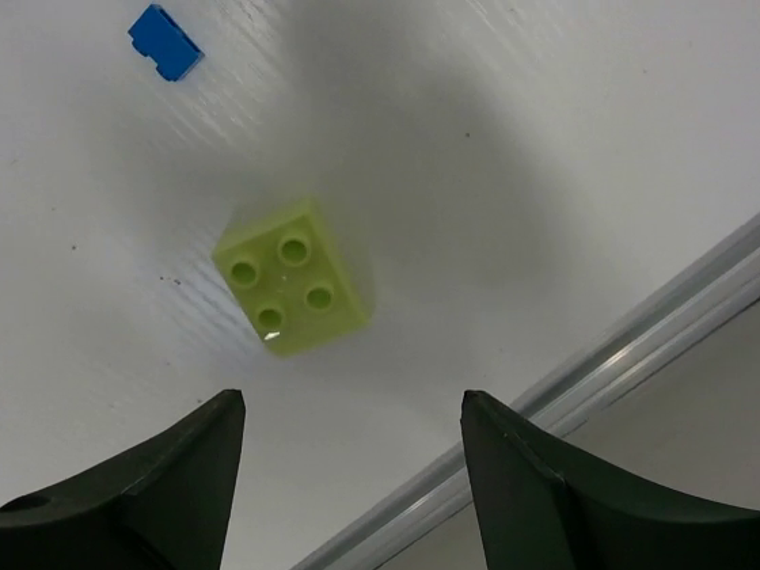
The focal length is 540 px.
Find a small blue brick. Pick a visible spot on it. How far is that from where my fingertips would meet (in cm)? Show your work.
Where the fingertips would meet: at (349, 407), depth ≈ 14.9 cm
Small blue brick: at (162, 41), depth ≈ 13.7 cm
Forward = object depth - fingertip depth = 13.7 - 14.9 = -1.2 cm
Right of the fingertips ≈ -4.8 cm
Down from the fingertips ≈ -9.6 cm
Total distance = √(forward² + right² + down²) = √((-1.2)² + (-4.8)² + (-9.6)²) = 10.8 cm
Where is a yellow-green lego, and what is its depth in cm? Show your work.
Location: (278, 262)
Opposite edges: (259, 218), (318, 343)
Span in the image = √((318 - 259)² + (343 - 218)²) = 138 px
Actual span ≈ 4.3 cm
Distance from the camera = focal length × actual span / span in the image = 540 × 4.3 / 138 = 16.8 cm
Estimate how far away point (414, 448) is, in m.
0.214
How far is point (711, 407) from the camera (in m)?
0.209
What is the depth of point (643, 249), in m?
0.176
